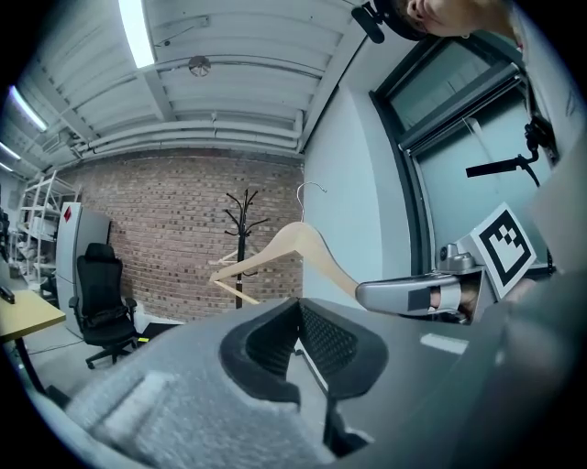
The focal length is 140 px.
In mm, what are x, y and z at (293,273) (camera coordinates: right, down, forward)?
(-3, 461, 1520)

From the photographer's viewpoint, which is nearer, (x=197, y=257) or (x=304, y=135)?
(x=197, y=257)

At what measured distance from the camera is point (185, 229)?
1279 mm

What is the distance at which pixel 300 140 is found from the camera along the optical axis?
145.9cm

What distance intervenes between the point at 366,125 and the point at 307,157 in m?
1.044

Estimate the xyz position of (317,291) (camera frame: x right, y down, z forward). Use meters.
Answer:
(0.216, 0.544, 1.202)

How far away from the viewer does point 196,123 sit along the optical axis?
40.93 inches

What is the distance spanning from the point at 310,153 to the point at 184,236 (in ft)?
5.710

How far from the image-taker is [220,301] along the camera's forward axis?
4.174 feet

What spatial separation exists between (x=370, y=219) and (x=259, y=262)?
2.056ft

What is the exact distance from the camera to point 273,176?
5.366ft

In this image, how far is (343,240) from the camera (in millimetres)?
861

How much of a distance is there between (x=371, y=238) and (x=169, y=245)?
1.836m

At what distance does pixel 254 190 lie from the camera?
1546 millimetres

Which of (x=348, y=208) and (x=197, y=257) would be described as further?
(x=197, y=257)

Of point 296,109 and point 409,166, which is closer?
point 409,166

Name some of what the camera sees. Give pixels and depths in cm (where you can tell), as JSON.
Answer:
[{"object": "coat rack", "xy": [243, 229], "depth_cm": 104.5}, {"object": "clothes hanger", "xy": [294, 243]}, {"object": "brick wall", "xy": [165, 212], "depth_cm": 123.2}]

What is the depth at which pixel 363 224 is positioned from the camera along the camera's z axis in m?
0.695
